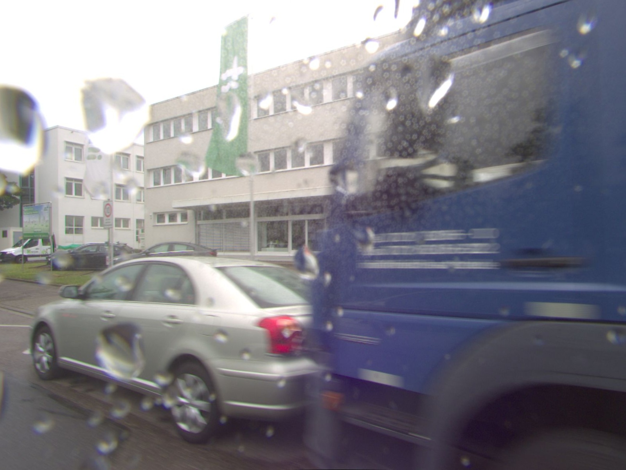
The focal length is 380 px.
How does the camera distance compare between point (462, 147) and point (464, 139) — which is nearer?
point (464, 139)

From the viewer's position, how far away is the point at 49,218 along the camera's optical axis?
59.6 ft

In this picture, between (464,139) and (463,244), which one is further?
(464,139)

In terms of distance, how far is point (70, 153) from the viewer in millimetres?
41916

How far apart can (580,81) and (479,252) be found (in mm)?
723

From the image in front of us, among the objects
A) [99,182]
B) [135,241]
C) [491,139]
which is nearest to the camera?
[491,139]

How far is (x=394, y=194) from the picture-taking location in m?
1.72

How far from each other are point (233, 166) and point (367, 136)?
8.43 m

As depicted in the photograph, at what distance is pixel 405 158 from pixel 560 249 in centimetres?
69

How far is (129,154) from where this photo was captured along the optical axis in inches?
1839

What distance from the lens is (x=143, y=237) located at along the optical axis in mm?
39791

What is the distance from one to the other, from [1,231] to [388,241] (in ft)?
152

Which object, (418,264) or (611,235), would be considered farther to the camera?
(418,264)

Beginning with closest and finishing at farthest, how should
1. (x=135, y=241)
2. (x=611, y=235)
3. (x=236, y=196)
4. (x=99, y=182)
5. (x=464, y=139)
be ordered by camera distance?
(x=611, y=235), (x=464, y=139), (x=99, y=182), (x=236, y=196), (x=135, y=241)

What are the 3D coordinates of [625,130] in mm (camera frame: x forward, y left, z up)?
(1297, -1107, 357)

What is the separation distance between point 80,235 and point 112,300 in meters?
44.4

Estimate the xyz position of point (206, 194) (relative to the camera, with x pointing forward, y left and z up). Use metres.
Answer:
(29.40, 7.91, 2.86)

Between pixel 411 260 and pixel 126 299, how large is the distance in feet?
10.6

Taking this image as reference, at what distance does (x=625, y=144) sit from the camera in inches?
50.4

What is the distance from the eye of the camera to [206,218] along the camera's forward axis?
30.8 metres

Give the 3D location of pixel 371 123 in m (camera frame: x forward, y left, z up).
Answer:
(2.04, -0.31, 0.57)

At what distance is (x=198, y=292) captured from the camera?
133 inches

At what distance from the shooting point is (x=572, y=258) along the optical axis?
132 cm
